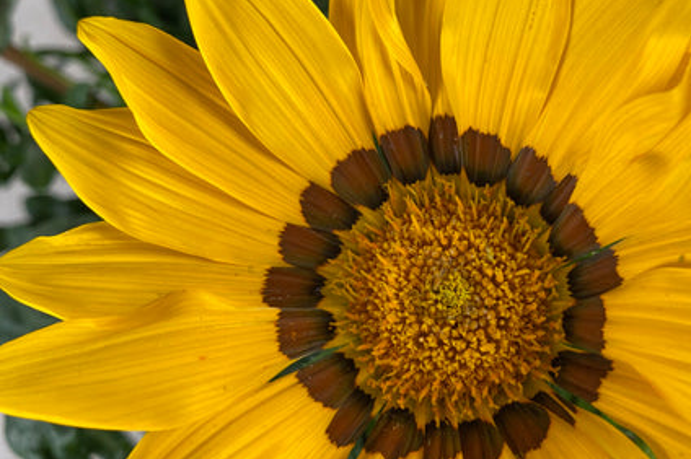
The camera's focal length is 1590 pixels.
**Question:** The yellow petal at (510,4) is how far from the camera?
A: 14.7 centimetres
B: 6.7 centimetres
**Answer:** A: 14.7 centimetres

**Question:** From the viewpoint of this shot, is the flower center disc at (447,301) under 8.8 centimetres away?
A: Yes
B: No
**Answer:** B: No

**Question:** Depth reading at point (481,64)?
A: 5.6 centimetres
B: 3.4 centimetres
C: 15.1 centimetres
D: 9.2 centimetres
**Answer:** C: 15.1 centimetres

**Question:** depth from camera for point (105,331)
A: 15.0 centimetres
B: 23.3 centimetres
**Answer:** A: 15.0 centimetres

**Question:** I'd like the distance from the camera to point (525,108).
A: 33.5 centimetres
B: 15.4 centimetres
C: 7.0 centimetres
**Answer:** B: 15.4 centimetres

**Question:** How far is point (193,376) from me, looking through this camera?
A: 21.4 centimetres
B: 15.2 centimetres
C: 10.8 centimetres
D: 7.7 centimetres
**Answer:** B: 15.2 centimetres

